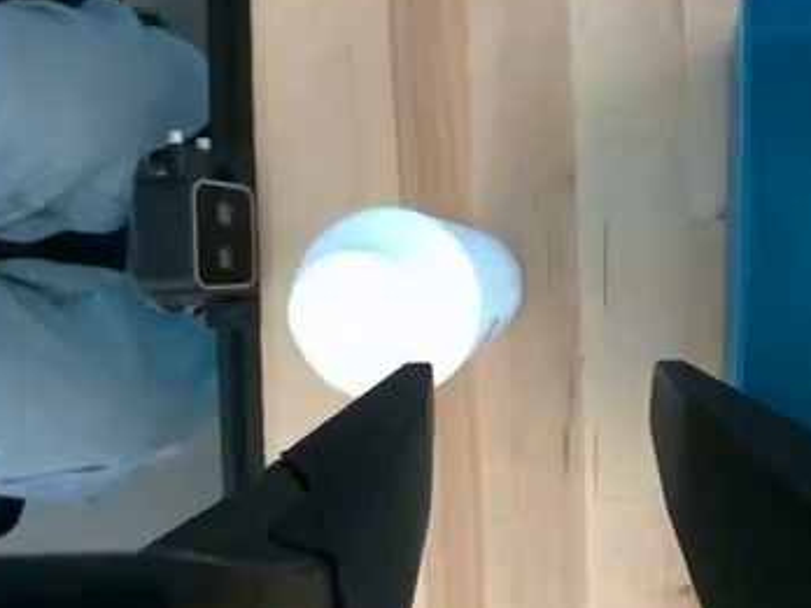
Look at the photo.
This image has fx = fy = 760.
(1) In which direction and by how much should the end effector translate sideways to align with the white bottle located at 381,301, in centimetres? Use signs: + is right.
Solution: -3
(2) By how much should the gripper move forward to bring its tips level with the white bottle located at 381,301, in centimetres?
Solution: 6
